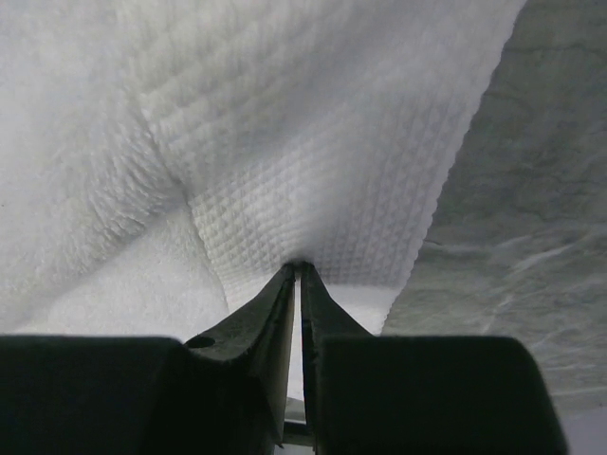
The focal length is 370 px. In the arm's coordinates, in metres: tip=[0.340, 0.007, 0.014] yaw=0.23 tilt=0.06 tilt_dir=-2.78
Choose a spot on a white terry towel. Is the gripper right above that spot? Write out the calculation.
White terry towel: at (194, 144)
Spot straight below the gripper: (297, 271)
Offset right in the image ~ -0.026 m
Offset up in the image ~ 0.063 m
Image right, in the arm's axes = (cos(yaw), sin(yaw)) = (cos(0.23), sin(0.23)) = (0.974, 0.228)
Image up, in the arm's axes = (-sin(yaw), cos(yaw)) = (-0.228, 0.974)
Move = offset right * image right + offset up * image up = -0.026 * (0.974, 0.228) + 0.063 * (-0.228, 0.974) = (-0.040, 0.055) m
New position = tip + move = (0.340, 0.007) + (-0.040, 0.055) = (0.300, 0.062) m
Distance to move = sqrt((-0.040)**2 + 0.055**2) = 0.068 m
Lined up (within 0.02 m)? 0.068 >= 0.02, so no
